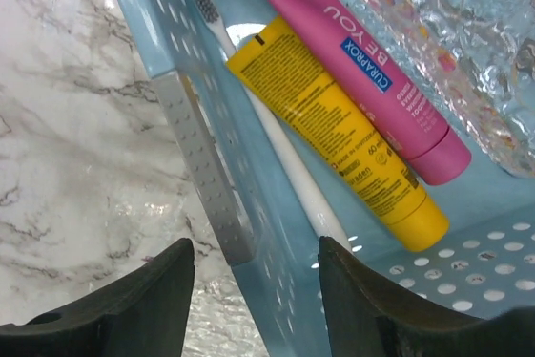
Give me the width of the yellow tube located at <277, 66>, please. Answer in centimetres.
3.1

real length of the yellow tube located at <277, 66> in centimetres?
14.9

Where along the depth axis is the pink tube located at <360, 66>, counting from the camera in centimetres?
18.2

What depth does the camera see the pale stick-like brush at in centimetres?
22.8

